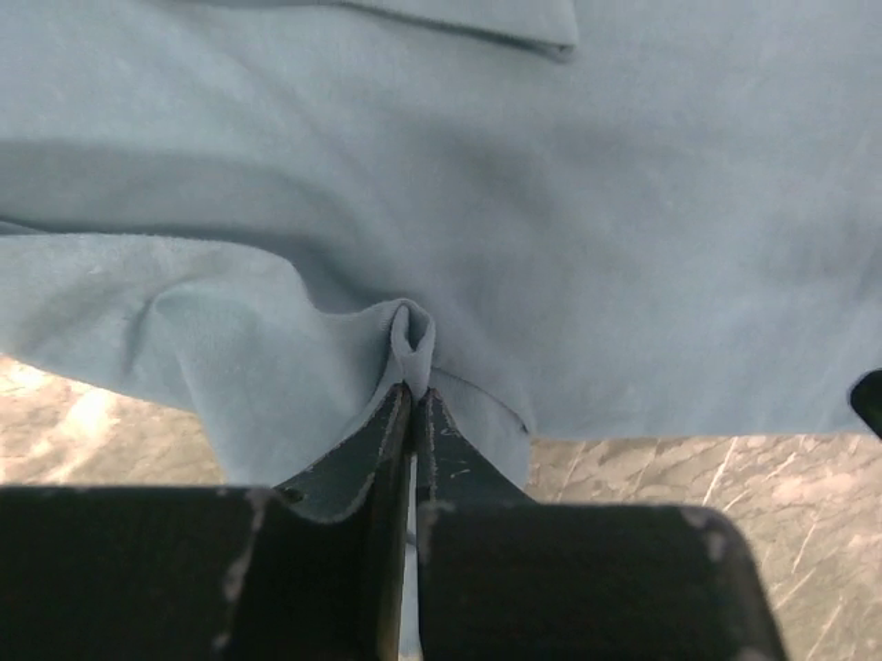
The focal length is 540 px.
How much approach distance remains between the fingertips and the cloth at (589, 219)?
7.3 cm from the fingertips.

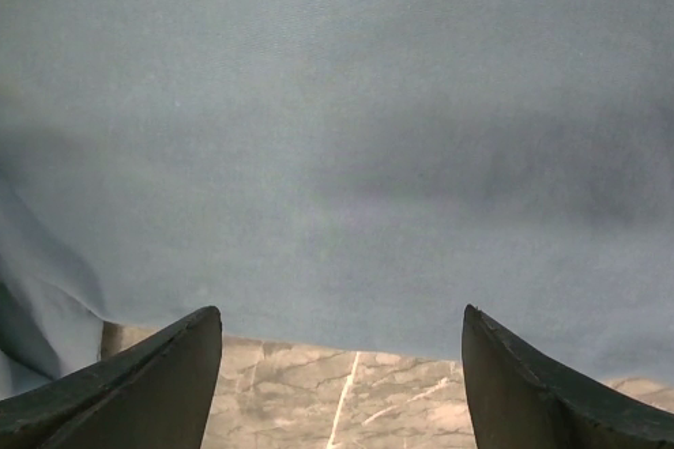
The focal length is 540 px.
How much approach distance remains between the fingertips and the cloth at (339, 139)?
6.8 cm from the fingertips.

